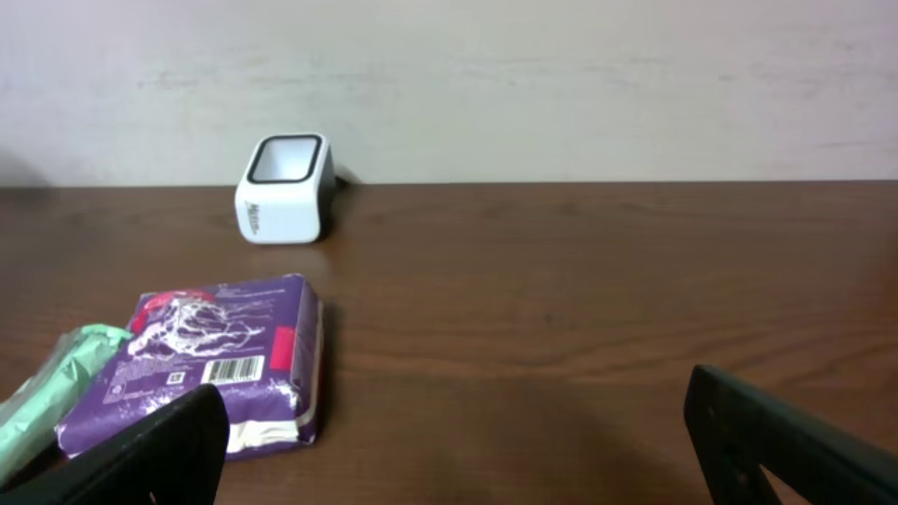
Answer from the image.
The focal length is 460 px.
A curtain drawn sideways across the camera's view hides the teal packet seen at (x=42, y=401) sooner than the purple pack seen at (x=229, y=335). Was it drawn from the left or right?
left
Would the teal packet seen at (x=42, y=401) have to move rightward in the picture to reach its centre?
yes
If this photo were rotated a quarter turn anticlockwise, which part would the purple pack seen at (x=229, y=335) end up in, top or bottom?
bottom
